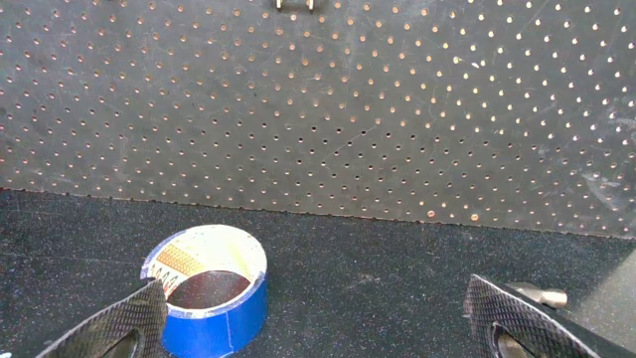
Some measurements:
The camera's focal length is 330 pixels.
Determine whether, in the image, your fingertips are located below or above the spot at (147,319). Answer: above
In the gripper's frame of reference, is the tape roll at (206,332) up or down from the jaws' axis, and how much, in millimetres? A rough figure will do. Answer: down 112 mm
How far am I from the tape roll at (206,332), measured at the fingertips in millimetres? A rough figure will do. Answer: 149 mm
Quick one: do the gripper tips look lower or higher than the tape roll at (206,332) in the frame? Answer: higher
